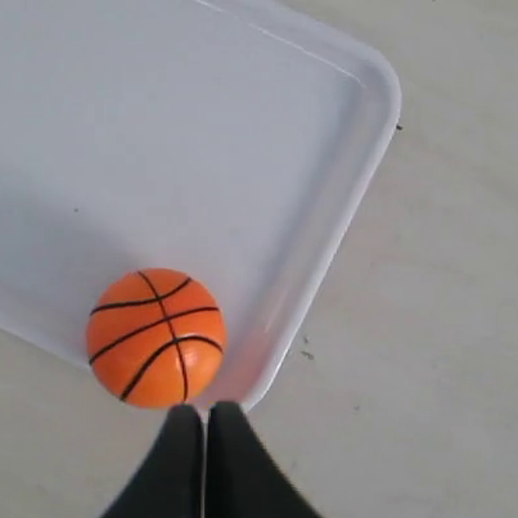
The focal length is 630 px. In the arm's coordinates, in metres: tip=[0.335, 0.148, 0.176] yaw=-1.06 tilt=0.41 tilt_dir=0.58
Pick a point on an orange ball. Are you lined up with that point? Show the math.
Orange ball: pixel (154, 334)
Where the gripper would land: (207, 378)
Gap right in the picture ≈ -0.021 m
Gap up in the picture ≈ 0.018 m
Picture right, in the arm's axes = (cos(yaw), sin(yaw)) = (cos(-1.06), sin(-1.06)) = (0.489, -0.872)
Picture up, in the arm's axes = (-sin(yaw), cos(yaw)) = (0.872, 0.489)
Move = gap right × picture right + gap up × picture up = -0.021 × (0.489, -0.872) + 0.018 × (0.872, 0.489) = (0.005, 0.027) m
Target = tip + move = (0.335, 0.148) + (0.005, 0.027) = (0.340, 0.175) m
Distance to move = √(0.005² + 0.027²) = 0.027 m
Lined up (within 0.02 m)? 0.027 ≥ 0.02, so no
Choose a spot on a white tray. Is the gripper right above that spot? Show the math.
White tray: pixel (55, 154)
Where the gripper would land: (207, 378)
Gap right in the picture ≈ -0.078 m
Gap up in the picture ≈ 0.104 m
Picture right, in the arm's axes = (cos(yaw), sin(yaw)) = (cos(-1.06), sin(-1.06)) = (0.489, -0.872)
Picture up, in the arm's axes = (-sin(yaw), cos(yaw)) = (0.872, 0.489)
Move = gap right × picture right + gap up × picture up = -0.078 × (0.489, -0.872) + 0.104 × (0.872, 0.489) = (0.053, 0.119) m
Target = tip + move = (0.335, 0.148) + (0.053, 0.119) = (0.388, 0.267) m
Distance to move = √(0.053² + 0.119²) = 0.130 m
Lined up (within 0.02 m)? 0.130 ≥ 0.02, so no
